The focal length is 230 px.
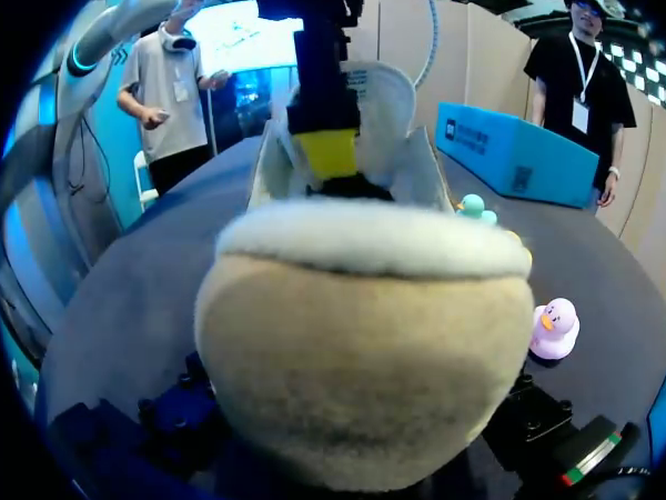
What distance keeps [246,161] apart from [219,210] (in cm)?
25.7

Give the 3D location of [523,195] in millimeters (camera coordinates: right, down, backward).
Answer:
(337, -101, -307)

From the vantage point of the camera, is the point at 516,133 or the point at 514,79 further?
the point at 514,79

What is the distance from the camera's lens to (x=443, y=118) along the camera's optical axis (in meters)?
0.504

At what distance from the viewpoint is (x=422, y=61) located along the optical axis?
47.73 inches

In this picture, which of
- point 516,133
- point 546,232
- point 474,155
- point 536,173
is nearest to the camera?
point 546,232

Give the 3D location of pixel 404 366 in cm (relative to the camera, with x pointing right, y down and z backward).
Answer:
(1.2, 2.0, -3.5)

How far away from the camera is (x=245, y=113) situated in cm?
172.2

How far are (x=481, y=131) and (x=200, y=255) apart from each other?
499 millimetres

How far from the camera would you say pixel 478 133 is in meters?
0.354

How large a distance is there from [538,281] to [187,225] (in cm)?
41.7

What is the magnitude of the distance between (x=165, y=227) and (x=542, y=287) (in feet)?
1.508

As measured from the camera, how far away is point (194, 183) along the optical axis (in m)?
0.409

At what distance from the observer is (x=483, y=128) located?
0.334 metres

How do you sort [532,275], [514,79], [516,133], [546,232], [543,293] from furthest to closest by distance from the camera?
[514,79] → [516,133] → [546,232] → [532,275] → [543,293]

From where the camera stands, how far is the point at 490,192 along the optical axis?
323 mm

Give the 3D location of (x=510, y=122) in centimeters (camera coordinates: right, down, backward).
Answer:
(27.8, -20.9, -25.3)

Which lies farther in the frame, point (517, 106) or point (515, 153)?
point (517, 106)

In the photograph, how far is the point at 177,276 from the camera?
193mm

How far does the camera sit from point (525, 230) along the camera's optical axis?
0.755ft

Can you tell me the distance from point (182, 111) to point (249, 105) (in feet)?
3.999

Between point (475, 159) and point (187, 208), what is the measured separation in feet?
1.752

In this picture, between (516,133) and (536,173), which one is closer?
(516,133)
